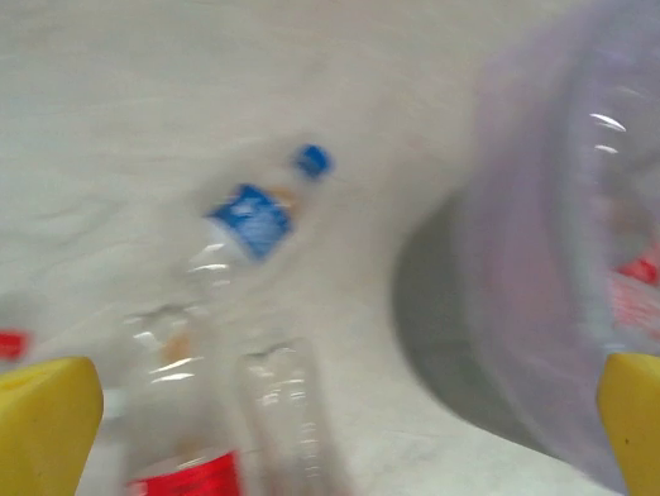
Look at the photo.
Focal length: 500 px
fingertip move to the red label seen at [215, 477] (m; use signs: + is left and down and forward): (0.082, 0.226, 0.134)
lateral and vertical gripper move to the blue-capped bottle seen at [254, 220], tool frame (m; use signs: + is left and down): (0.068, 0.112)
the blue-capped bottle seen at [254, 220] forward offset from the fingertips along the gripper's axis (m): 0.263
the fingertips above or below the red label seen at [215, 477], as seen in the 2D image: above
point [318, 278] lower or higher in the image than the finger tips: higher
